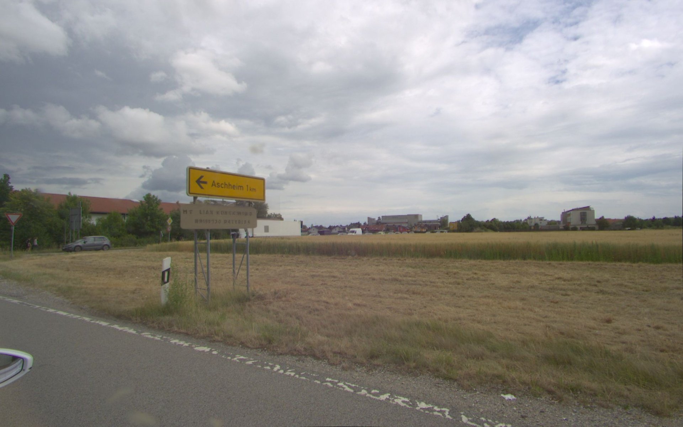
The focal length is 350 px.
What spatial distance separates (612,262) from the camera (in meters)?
16.0

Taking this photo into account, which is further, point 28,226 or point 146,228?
point 146,228

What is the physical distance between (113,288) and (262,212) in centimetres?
508

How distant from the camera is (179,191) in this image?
7.35m

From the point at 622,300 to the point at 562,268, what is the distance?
23.2ft

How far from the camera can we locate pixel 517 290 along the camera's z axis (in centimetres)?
923

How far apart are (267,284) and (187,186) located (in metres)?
4.39

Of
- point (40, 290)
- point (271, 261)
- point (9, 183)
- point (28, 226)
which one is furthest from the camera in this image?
point (9, 183)

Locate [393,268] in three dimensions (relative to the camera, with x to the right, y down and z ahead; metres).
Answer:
(2.21, 1.98, 14.92)

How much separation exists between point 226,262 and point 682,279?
18396 millimetres

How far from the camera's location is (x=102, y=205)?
6806cm

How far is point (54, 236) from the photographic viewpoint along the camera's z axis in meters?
43.4

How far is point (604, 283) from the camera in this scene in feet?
33.5

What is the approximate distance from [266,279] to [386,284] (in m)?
4.26

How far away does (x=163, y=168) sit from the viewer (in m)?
6.98

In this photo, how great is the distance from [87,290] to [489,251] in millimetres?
17265

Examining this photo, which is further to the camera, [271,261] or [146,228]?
[146,228]

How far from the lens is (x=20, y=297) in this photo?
8.06 metres

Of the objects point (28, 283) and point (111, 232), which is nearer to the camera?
point (28, 283)

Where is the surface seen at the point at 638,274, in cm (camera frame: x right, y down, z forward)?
(1008, 179, 1185)

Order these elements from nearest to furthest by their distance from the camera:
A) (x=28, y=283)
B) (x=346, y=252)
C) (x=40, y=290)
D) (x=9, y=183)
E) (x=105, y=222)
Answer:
(x=40, y=290) < (x=28, y=283) < (x=346, y=252) < (x=9, y=183) < (x=105, y=222)

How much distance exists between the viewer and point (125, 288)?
997cm

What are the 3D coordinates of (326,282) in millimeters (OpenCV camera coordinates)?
(-499, 1865, 10824)
